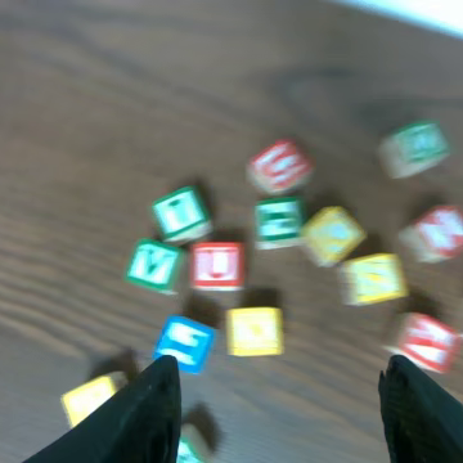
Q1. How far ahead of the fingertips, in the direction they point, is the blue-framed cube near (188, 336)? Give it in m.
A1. Approximately 0.143 m.

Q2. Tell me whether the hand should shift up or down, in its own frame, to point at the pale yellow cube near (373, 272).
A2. The gripper should go down.

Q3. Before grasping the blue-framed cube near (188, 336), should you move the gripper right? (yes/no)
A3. no

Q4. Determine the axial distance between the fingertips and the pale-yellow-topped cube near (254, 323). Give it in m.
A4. 0.149 m ahead.

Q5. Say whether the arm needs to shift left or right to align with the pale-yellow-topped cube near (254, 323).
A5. The answer is left.

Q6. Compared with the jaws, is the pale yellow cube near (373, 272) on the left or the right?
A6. Looks like right.

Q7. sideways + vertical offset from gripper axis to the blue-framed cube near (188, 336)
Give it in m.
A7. It's 0.058 m left and 0.108 m down.

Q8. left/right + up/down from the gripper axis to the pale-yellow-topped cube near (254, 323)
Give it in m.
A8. It's 0.016 m left and 0.103 m down.

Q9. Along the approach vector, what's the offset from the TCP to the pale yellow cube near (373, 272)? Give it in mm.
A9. Looks like 174 mm.

